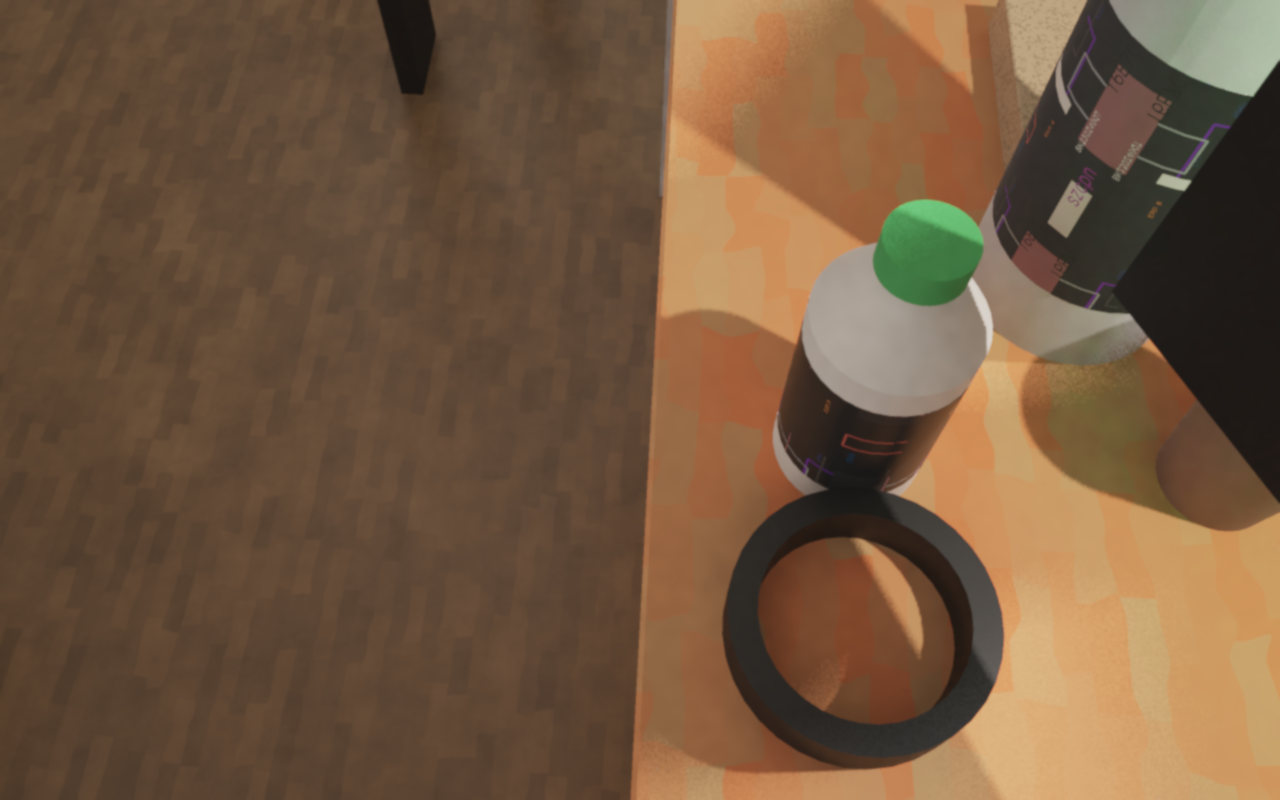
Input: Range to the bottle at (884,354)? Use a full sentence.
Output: The estimated depth of the bottle at (884,354) from the camera is 31.8cm.
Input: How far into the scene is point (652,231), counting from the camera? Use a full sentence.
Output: By my estimate, point (652,231) is 165.5cm from the camera.
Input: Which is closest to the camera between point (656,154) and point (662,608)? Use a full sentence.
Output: Weighing point (656,154) against point (662,608) for camera distance, the nearer is point (662,608).
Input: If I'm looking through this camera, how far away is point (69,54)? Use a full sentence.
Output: The distance between the lens and point (69,54) is 183.3cm.
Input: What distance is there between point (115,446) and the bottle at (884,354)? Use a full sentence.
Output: The straight-line distance between point (115,446) and the bottle at (884,354) is 141.1cm.
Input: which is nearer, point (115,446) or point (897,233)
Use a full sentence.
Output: Of the two, point (115,446) and point (897,233), the one nearest the camera is point (897,233).
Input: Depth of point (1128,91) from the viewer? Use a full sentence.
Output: Point (1128,91) lies at roughly 32.6cm from the camera.
